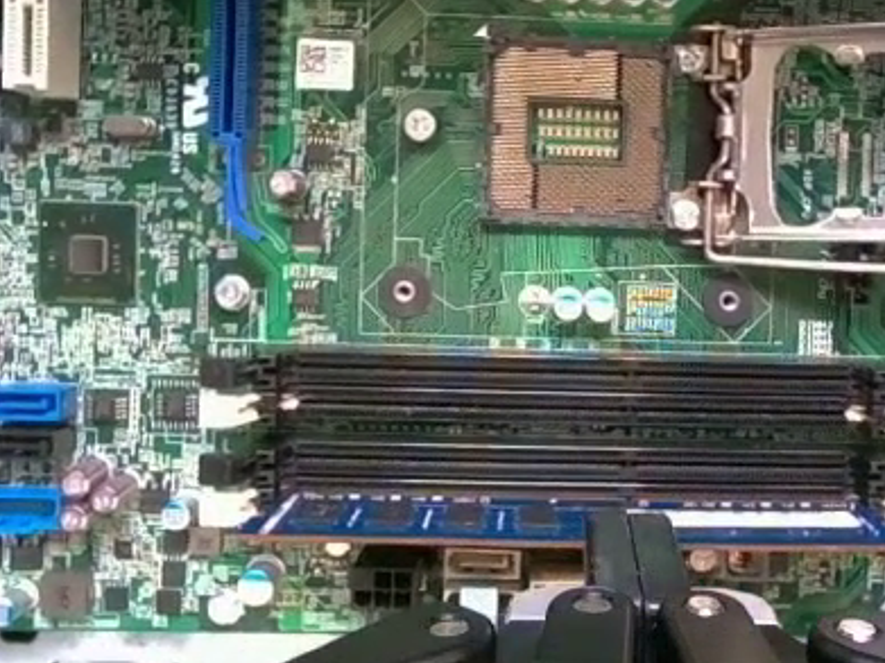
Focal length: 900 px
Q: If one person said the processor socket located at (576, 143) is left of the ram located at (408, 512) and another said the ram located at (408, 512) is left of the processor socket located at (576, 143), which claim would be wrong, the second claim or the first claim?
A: the first claim
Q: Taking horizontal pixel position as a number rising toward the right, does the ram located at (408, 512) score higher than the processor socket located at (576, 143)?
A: no
